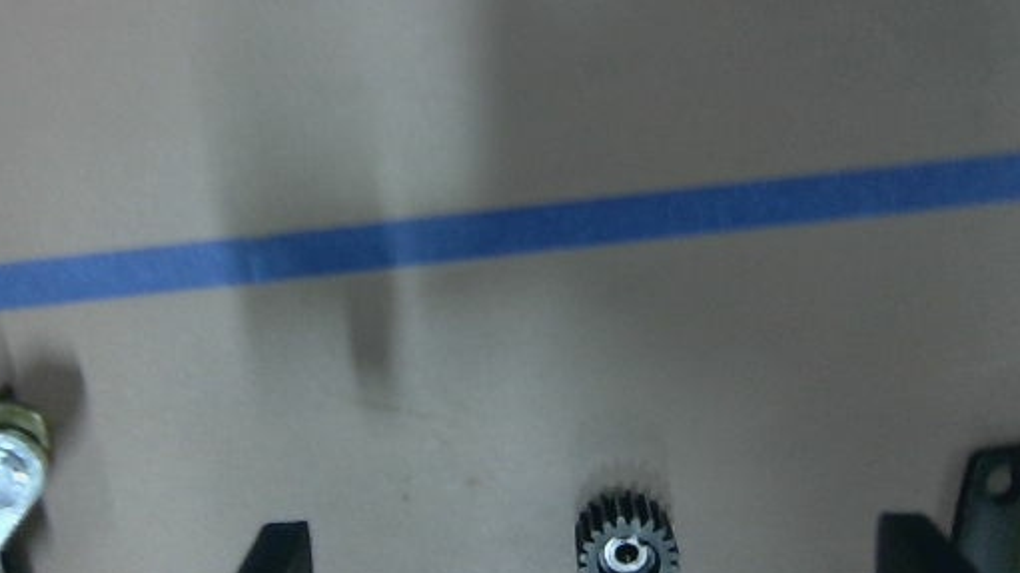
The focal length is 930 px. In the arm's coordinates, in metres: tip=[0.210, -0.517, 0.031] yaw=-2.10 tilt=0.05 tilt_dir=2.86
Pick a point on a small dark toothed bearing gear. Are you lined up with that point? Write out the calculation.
Small dark toothed bearing gear: at (627, 552)
Going straight down, the gripper lands at: (573, 442)
Gap right in the image ~ 0.011 m
Gap up in the image ~ -0.023 m
Image right, in the arm's axes = (cos(yaw), sin(yaw)) = (cos(-2.10), sin(-2.10)) = (-0.505, -0.863)
Image up, in the arm's axes = (-sin(yaw), cos(yaw)) = (0.863, -0.505)
Move = gap right * image right + gap up * image up = 0.011 * (-0.505, -0.863) + (-0.023) * (0.863, -0.505) = (-0.025, 0.002) m
Target = tip + move = (0.210, -0.517) + (-0.025, 0.002) = (0.185, -0.515) m
Length of the move = sqrt((-0.025)**2 + 0.002**2) = 0.025 m
Lined up (within 0.02 m)? 0.025 >= 0.02, so no
